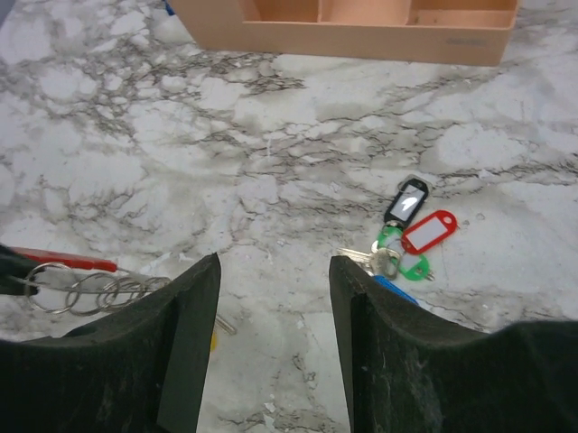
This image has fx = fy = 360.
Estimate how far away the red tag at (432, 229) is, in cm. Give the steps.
Real size: about 4.8 cm
Edge pixels: (403, 247), (454, 216)
Size in the image = sqrt((454 - 403)^2 + (247 - 216)^2) = 60 px
Depth = focal length * real size / size in the image = 360 * 4.8 / 60 = 28.8 cm
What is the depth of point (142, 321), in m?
0.079
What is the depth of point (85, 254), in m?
0.377
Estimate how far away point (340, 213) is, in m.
0.312
